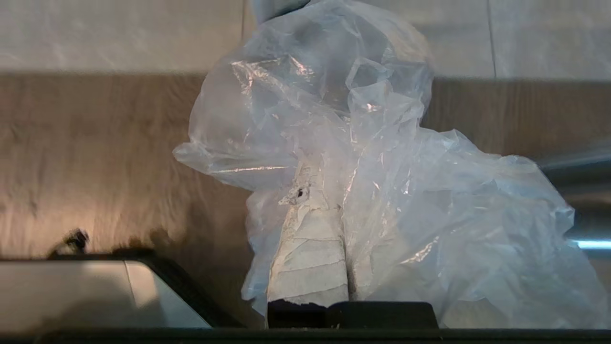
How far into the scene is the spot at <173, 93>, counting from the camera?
71.3 cm
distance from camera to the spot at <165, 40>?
73.7 cm
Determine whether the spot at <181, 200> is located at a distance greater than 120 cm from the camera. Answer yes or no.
no
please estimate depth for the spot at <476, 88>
73.0 cm
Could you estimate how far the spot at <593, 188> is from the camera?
50.2 cm
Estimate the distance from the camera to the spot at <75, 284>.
40.9 cm
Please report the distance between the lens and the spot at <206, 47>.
73.4 cm
